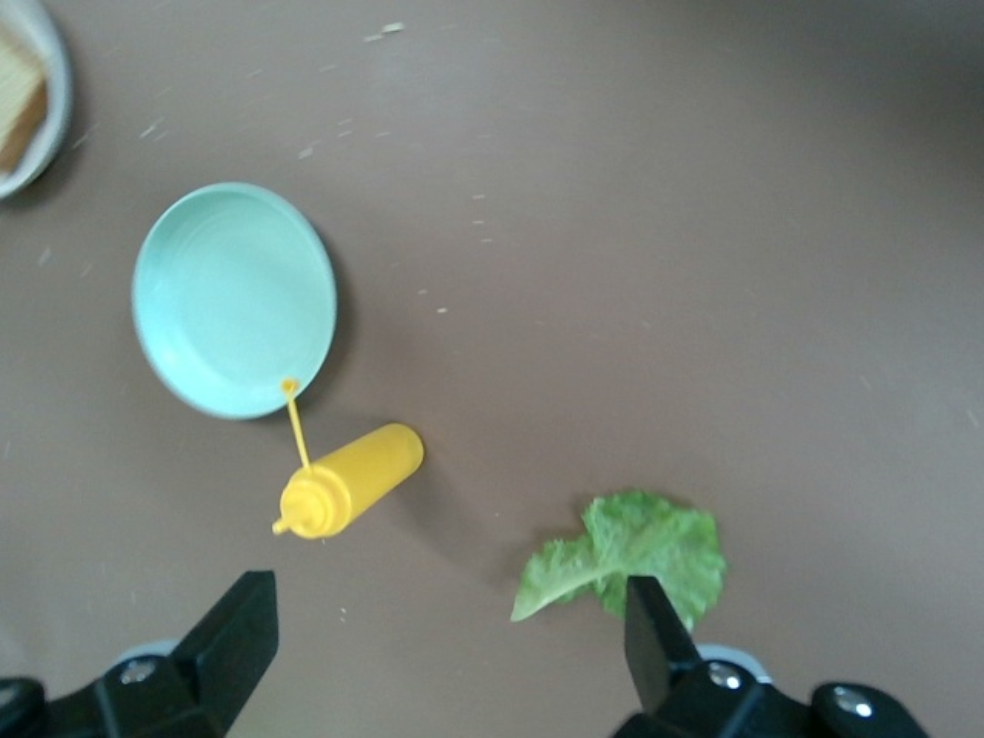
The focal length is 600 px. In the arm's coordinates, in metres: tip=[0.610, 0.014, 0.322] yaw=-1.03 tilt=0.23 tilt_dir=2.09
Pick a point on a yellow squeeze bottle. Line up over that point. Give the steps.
Yellow squeeze bottle: pixel (335, 488)
Spot straight below the gripper: (571, 402)
Offset right in the image ~ -0.135 m
Offset up in the image ~ -0.036 m
Image right, in the arm's axes = (cos(yaw), sin(yaw)) = (cos(-1.03), sin(-1.03)) = (0.515, -0.857)
Image up, in the arm's axes = (-sin(yaw), cos(yaw)) = (0.857, 0.515)
Move = offset right * image right + offset up * image up = -0.135 * (0.515, -0.857) + (-0.036) * (0.857, 0.515) = (-0.100, 0.097) m
Target = tip + move = (0.610, 0.014) + (-0.100, 0.097) = (0.510, 0.111) m
Distance to move = sqrt((-0.100)**2 + 0.097**2) = 0.139 m
Lined up to begin with (within 0.02 m)? 0.139 >= 0.02, so no
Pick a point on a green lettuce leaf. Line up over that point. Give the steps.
Green lettuce leaf: pixel (640, 534)
Spot straight below the gripper: (571, 402)
Offset right in the image ~ 0.055 m
Offset up in the image ~ -0.101 m
Image right, in the arm's axes = (cos(yaw), sin(yaw)) = (cos(-1.03), sin(-1.03)) = (0.515, -0.857)
Image up, in the arm's axes = (-sin(yaw), cos(yaw)) = (0.857, 0.515)
Move = offset right * image right + offset up * image up = 0.055 * (0.515, -0.857) + (-0.101) * (0.857, 0.515) = (-0.058, -0.099) m
Target = tip + move = (0.610, 0.014) + (-0.058, -0.099) = (0.552, -0.085) m
Distance to move = sqrt((-0.058)**2 + (-0.099)**2) = 0.115 m
Lined up to begin with (within 0.02 m)? 0.115 >= 0.02, so no
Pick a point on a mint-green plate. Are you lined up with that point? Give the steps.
Mint-green plate: pixel (234, 280)
Spot straight below the gripper: (571, 402)
Offset right in the image ~ -0.299 m
Offset up in the image ~ 0.102 m
Image right, in the arm's axes = (cos(yaw), sin(yaw)) = (cos(-1.03), sin(-1.03)) = (0.515, -0.857)
Image up, in the arm's axes = (-sin(yaw), cos(yaw)) = (0.857, 0.515)
Move = offset right * image right + offset up * image up = -0.299 * (0.515, -0.857) + 0.102 * (0.857, 0.515) = (-0.067, 0.309) m
Target = tip + move = (0.610, 0.014) + (-0.067, 0.309) = (0.543, 0.323) m
Distance to move = sqrt((-0.067)**2 + 0.309**2) = 0.316 m
Lined up (within 0.02 m)? 0.316 >= 0.02, so no
